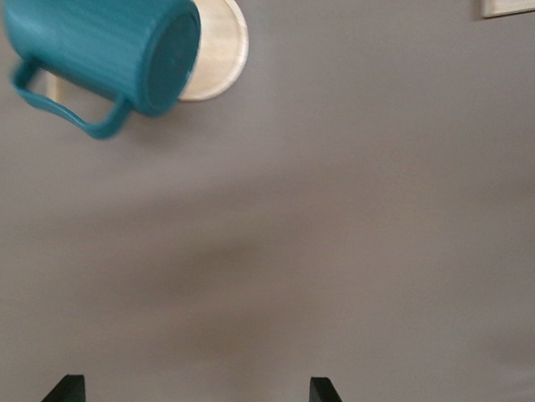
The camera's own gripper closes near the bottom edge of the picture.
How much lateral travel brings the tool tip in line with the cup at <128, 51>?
2.2 inches to the left or so.
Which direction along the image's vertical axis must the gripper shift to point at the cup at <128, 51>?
Up, toward the cup at <128, 51>.
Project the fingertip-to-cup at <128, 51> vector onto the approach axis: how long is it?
4.4 inches.
